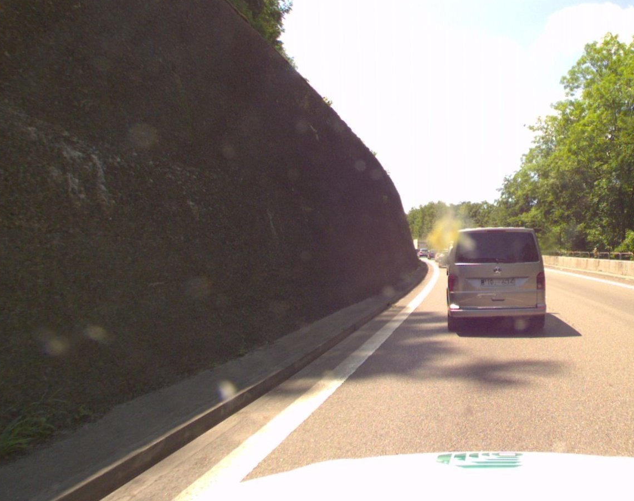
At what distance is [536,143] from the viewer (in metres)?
63.6

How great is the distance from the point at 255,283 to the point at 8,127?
13.8 feet

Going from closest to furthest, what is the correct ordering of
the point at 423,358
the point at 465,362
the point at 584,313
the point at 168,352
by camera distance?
the point at 168,352
the point at 465,362
the point at 423,358
the point at 584,313

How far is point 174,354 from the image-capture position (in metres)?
6.56

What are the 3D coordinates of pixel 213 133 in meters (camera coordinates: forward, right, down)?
(9.48, -1.51, -1.86)

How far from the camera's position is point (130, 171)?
7026 mm

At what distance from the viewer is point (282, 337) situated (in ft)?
30.7

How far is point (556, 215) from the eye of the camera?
181ft

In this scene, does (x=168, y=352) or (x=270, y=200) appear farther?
(x=270, y=200)

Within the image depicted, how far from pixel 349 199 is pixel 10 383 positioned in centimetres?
1429

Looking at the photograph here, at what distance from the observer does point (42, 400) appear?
4867mm

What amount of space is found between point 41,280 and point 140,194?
2.00 metres

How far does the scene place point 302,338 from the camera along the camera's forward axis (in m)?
9.42

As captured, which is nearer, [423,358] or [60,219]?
[60,219]

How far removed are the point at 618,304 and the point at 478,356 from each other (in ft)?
26.2

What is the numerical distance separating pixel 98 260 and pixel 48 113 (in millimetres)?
1433

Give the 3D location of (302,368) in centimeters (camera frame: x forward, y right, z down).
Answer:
(745, -10, 155)

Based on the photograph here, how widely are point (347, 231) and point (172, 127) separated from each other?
28.3 feet

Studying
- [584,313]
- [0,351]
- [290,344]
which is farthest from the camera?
[584,313]

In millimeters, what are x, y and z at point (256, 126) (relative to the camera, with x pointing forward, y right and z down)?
(11626, -1052, -2472)

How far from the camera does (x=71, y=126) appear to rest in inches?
250

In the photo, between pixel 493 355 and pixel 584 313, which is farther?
pixel 584 313

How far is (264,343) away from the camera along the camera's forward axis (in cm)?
873
